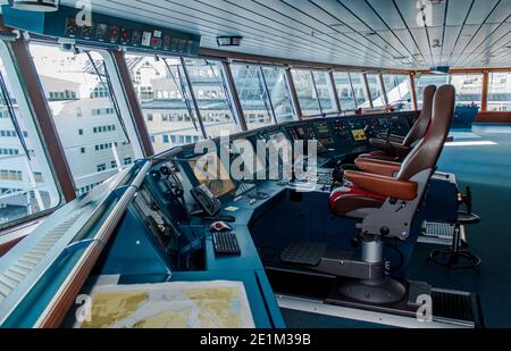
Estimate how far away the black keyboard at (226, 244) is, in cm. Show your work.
Opposite edges: (213, 243), (238, 243)
True size ≈ 11.3 cm
Apparent size = 238 − 213 = 25 px
Focal length ≈ 420 px
Distance = focal length × true size / apparent size = 420 × 11.3 / 25 = 189.8 cm
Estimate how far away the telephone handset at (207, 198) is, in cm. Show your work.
Opposite edges: (195, 186), (217, 214)
True size ≈ 20.8 cm
Apparent size = √((217 − 195)² + (214 − 186)²) = 36 px
Distance = focal length × true size / apparent size = 420 × 20.8 / 36 = 242.7 cm
